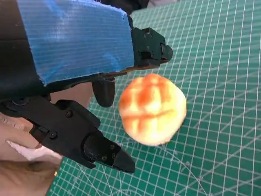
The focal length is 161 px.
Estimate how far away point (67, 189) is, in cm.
20.7
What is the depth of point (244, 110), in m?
0.156
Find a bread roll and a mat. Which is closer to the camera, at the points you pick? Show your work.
Bread roll: pixel (153, 108), depth ≈ 15.5 cm
Mat: pixel (219, 81), depth ≈ 18.2 cm
Compare the depths: 15.5 < 18.2
Closer: bread roll
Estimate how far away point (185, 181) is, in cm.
15.1
